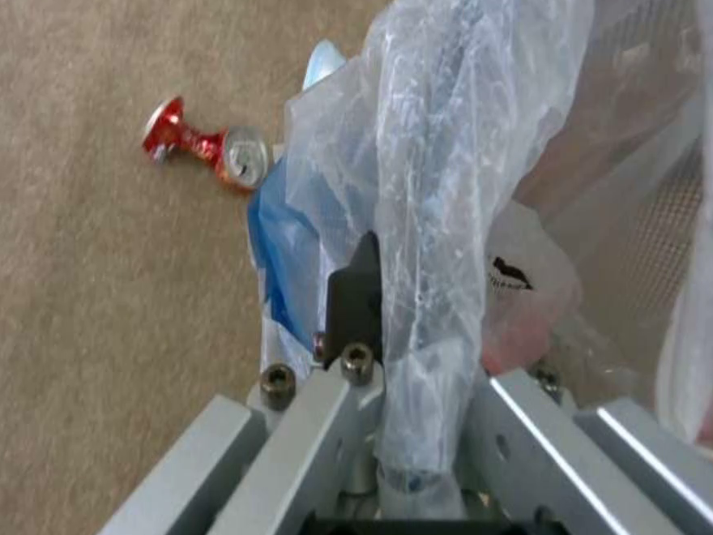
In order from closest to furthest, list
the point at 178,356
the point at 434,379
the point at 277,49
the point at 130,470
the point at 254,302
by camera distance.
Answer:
the point at 434,379, the point at 130,470, the point at 178,356, the point at 254,302, the point at 277,49

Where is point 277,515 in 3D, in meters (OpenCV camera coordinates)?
(-0.013, 0.030, 0.063)

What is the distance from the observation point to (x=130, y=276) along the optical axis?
15.02 inches

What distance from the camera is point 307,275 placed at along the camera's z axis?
163 mm

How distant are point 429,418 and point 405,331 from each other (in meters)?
0.016

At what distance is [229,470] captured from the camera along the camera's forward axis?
7.5 centimetres

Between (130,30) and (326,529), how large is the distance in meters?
0.542

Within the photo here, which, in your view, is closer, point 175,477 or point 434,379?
point 175,477

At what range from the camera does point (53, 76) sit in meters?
0.421

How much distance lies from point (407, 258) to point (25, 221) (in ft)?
1.404

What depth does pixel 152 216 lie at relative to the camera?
1.333ft

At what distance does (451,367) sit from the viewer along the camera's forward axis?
0.095 metres

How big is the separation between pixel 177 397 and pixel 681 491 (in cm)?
37.4

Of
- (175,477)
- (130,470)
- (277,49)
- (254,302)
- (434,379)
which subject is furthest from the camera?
(277,49)

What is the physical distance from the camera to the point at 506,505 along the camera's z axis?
89 mm

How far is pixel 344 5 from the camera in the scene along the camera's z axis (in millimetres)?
611

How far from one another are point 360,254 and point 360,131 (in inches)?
1.52

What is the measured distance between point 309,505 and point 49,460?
360 mm

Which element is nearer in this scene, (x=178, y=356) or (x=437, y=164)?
(x=437, y=164)

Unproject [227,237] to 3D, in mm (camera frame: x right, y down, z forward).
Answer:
(-140, -25, 424)

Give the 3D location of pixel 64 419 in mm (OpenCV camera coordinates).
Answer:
(-253, 99, 331)

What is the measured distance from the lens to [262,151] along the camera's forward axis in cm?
44.5

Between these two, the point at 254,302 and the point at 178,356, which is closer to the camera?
the point at 178,356
